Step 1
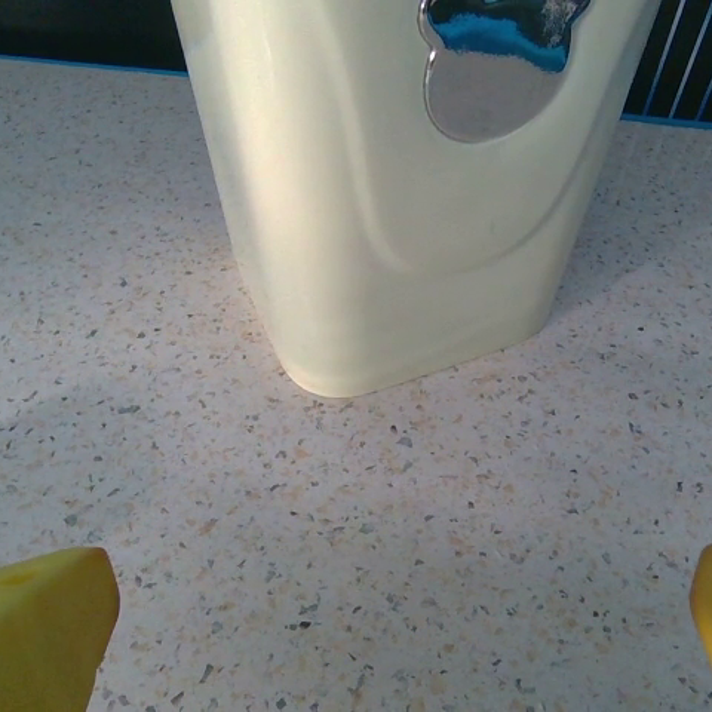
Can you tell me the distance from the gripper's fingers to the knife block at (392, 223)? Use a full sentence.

The gap between the jaw tips and the knife block at (392, 223) is about 10.2 cm.

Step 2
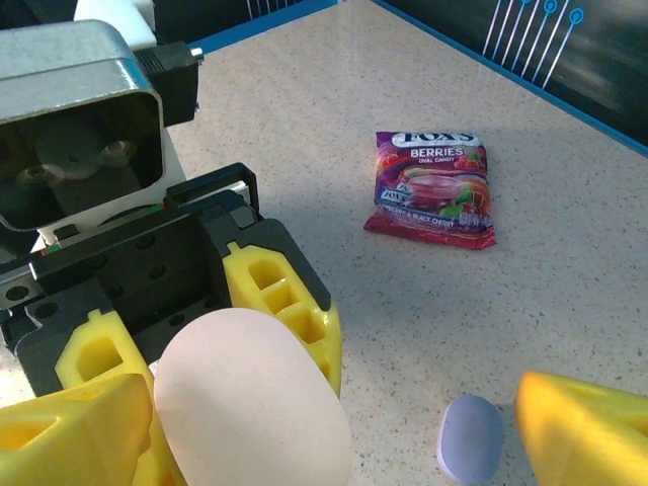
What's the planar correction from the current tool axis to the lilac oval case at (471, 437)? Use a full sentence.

Aiming the tool tip at the lilac oval case at (471, 437) without moving forward requires 9.9 cm to the right and 16.7 cm down.

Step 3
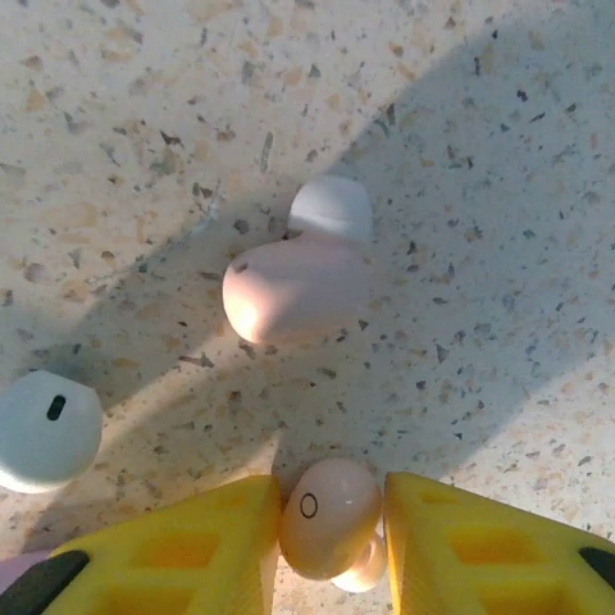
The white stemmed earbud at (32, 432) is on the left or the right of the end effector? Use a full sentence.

Aligning the TCP with the white stemmed earbud at (32, 432) requires a shift to the left.

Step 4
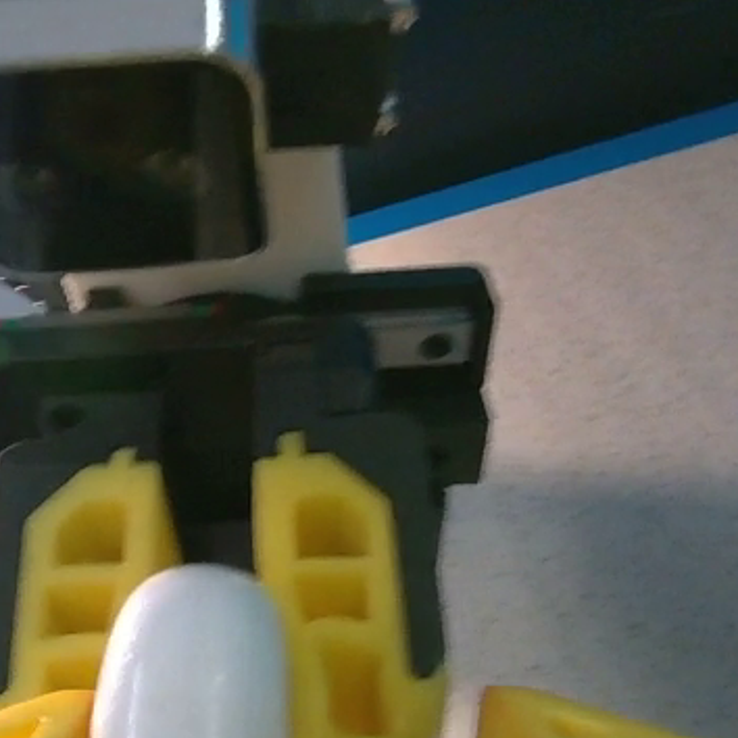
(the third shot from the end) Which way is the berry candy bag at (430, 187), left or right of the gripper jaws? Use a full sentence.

The side of the gripper that the berry candy bag at (430, 187) is on is the right.

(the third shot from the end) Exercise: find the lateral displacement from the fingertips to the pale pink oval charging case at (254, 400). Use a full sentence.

The side-to-side move that centers the gripper on the pale pink oval charging case at (254, 400) is 1.9 cm to the left.

